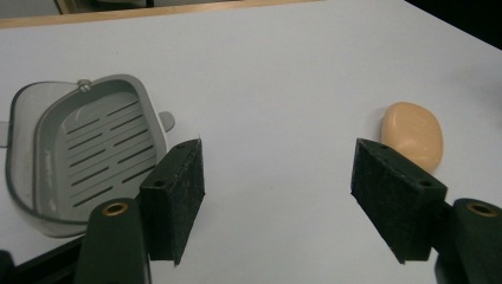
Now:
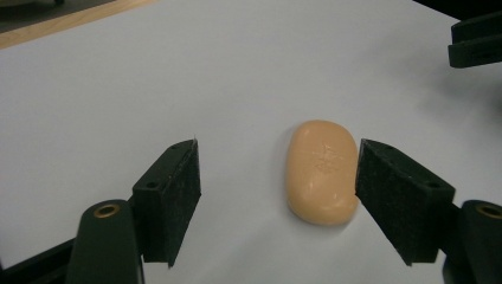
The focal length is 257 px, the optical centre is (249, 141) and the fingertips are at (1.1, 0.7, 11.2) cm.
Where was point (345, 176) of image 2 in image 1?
[432, 138]
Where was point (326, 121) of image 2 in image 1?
[413, 104]
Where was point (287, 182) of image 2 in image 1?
[383, 137]
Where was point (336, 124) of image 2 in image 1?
[422, 108]
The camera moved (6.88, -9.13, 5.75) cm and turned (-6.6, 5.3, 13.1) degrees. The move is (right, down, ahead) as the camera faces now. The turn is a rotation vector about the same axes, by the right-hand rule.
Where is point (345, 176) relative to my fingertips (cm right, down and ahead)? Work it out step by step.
Match in image 1: (432, 138)
Lens distortion: small
Corrected for the turn = (432, 138) rotated by (6.6, -5.3, -13.1) degrees = (393, 72)
Disparity in y = 72 - 176 = -104 px
Pixels from centre = 72 - 141 = -69 px
Depth = (focal length * move down - pixels from centre * move ahead) / disparity = (257 * (-9.13) - (-69) * 5.75) / (-104) = (-2346.41 - (-396.75)) / (-104) = -1949.66 / (-104) = 18.7 cm
Right of the camera = (x - centre x) * depth / focal length = (345 - 249) * 18.7 / 257 = 7.0 cm
Down from the camera = (y - centre y) * depth / focal length = (176 - 141) * 18.7 / 257 = 2.5 cm
From the fingertips = (right, down, depth) - fingertips = (7.0, 2.5, 18.7) - (1.1, 0.7, 11.2) = (5.9, 1.8, 7.5) cm
Would the fingertips close on that exact spot? no
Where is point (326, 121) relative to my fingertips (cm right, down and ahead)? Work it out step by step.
Match in image 1: (413, 104)
Lens distortion: small
Corrected for the turn = (413, 104) rotated by (6.6, -5.3, -13.1) degrees = (370, 43)
Disparity in y = 43 - 121 = -78 px
Pixels from centre = 43 - 141 = -98 px
Depth = (focal length * move down - pixels from centre * move ahead) / disparity = (257 * (-9.13) - (-98) * 5.75) / (-78) = (-2346.41 - (-563.5)) / (-78) = -1782.91 / (-78) = 22.9 cm
Right of the camera = (x - centre x) * depth / focal length = (326 - 249) * 22.9 / 257 = 6.9 cm
Down from the camera = (y - centre y) * depth / focal length = (121 - 141) * 22.9 / 257 = -1.8 cm
From the fingertips = (right, down, depth) - fingertips = (6.9, -1.8, 22.9) - (1.1, 0.7, 11.2) = (5.8, -2.5, 11.7) cm
Would the fingertips close on that exact spot? no
